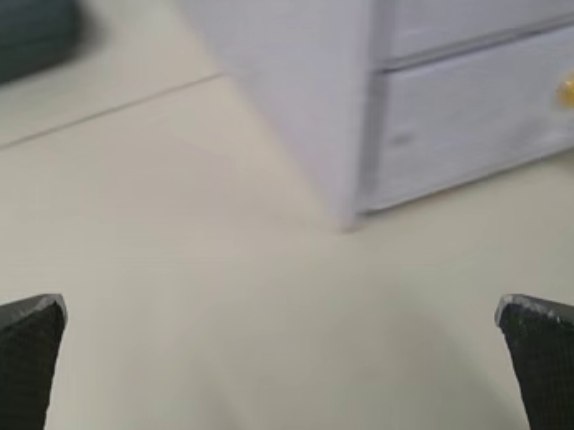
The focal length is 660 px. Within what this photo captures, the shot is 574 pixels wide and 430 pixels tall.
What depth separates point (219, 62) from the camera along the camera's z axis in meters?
0.303

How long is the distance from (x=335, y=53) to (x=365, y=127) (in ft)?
0.077

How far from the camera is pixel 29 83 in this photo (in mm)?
306

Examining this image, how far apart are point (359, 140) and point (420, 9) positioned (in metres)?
0.043

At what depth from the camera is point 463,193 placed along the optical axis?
252 millimetres

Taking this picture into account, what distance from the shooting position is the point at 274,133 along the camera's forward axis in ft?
0.877

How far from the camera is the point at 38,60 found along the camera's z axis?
29.9 cm

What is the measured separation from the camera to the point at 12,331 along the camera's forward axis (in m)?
0.076

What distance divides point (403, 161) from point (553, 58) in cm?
5.4

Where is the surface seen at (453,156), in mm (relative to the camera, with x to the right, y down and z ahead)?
(55, -19, 225)

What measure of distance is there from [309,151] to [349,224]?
1.20 inches

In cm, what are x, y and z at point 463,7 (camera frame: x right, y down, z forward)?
(4.6, -5.4, 18.0)

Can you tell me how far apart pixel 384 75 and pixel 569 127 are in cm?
9.0

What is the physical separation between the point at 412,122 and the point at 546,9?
47mm

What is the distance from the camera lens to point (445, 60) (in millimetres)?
191

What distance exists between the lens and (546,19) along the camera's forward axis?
197mm

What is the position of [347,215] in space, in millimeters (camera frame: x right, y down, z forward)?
(20, 0, 228)

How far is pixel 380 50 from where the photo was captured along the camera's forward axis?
0.594 feet
